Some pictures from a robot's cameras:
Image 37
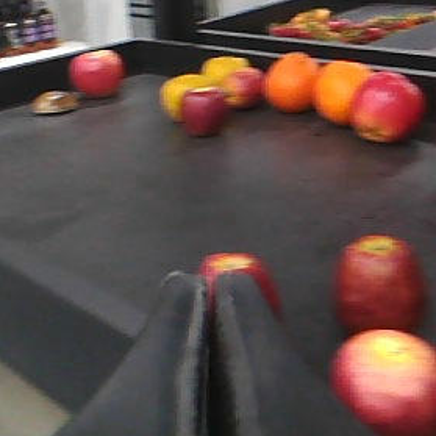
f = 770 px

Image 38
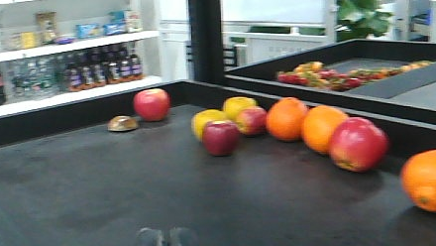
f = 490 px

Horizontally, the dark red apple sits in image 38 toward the left.
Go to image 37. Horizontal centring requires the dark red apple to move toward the right.
